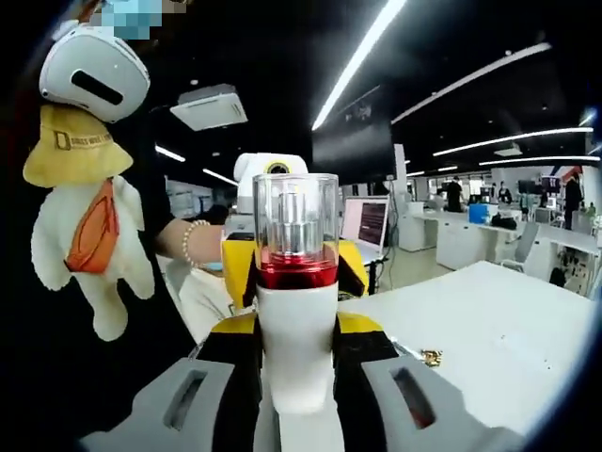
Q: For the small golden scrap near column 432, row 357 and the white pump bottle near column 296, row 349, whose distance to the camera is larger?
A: The small golden scrap
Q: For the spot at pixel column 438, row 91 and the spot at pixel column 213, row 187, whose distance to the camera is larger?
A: The spot at pixel column 213, row 187
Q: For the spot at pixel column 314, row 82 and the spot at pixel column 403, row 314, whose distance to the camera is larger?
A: The spot at pixel column 314, row 82
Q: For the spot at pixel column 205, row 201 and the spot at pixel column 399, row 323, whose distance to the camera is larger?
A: The spot at pixel column 205, row 201
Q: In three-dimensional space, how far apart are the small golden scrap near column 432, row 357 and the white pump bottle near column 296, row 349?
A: 0.47 metres
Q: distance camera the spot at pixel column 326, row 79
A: 2.21 metres
